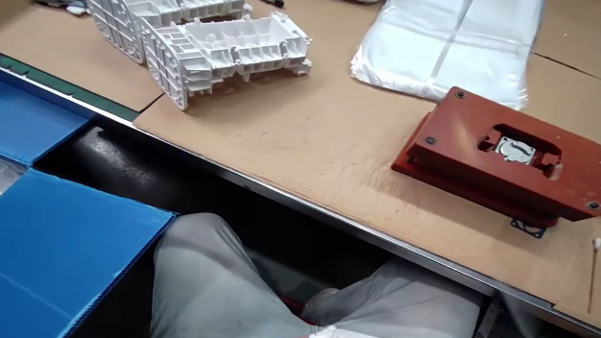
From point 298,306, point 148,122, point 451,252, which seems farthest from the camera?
point 298,306

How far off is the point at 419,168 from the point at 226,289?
0.325 m

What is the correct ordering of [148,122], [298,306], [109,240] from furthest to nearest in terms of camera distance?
[298,306]
[148,122]
[109,240]

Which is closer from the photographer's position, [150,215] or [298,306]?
[150,215]

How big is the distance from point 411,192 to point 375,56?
0.239 m

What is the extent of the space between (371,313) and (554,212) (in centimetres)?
28.7

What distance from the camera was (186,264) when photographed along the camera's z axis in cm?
41.6

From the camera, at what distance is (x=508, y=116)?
1.195ft

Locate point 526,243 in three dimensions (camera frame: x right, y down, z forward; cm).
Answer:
(26.4, 11.3, 34.3)

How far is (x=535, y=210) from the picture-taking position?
333 millimetres

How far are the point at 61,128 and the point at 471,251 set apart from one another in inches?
20.66

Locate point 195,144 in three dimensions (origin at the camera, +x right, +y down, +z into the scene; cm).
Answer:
(-11.9, -3.4, 37.3)

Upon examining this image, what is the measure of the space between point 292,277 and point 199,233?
553 mm

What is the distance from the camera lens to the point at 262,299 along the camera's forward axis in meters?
0.404

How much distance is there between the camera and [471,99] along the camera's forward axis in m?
0.371

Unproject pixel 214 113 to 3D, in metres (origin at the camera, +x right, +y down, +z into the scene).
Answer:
(-0.101, -0.082, 0.400)

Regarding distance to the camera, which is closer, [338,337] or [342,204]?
[338,337]

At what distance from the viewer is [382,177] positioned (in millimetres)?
376

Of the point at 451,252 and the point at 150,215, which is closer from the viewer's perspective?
the point at 150,215

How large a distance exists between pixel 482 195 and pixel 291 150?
22.8cm

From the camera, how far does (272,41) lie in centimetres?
43.0

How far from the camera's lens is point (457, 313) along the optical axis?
376mm

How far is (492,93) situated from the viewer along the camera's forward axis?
1.487 ft
